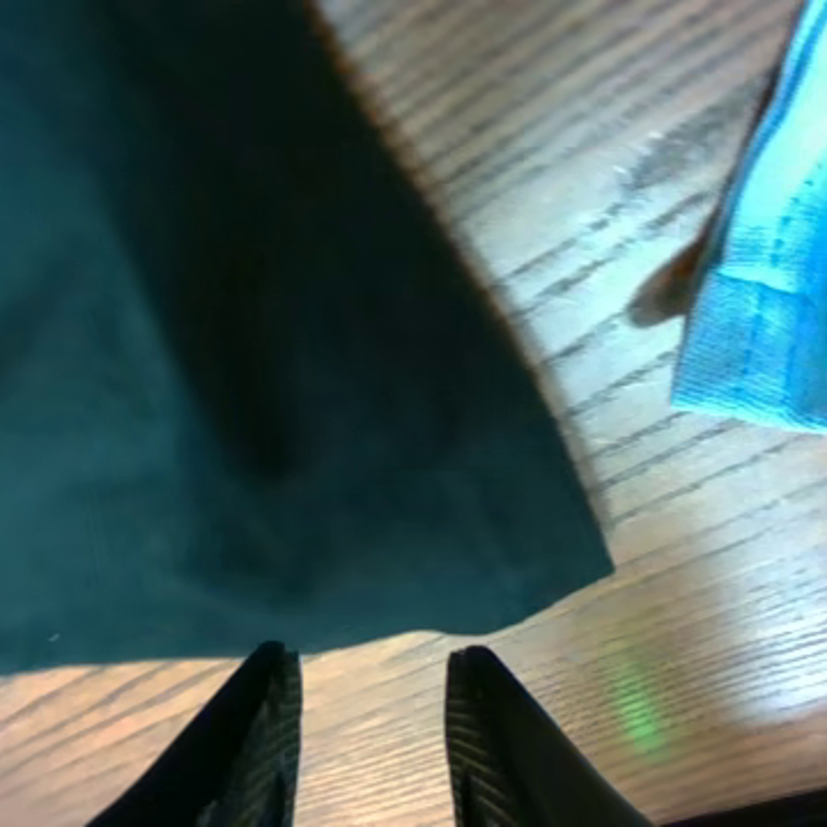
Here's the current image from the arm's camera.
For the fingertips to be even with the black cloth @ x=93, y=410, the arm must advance 4.5 cm.
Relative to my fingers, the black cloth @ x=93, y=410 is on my left.
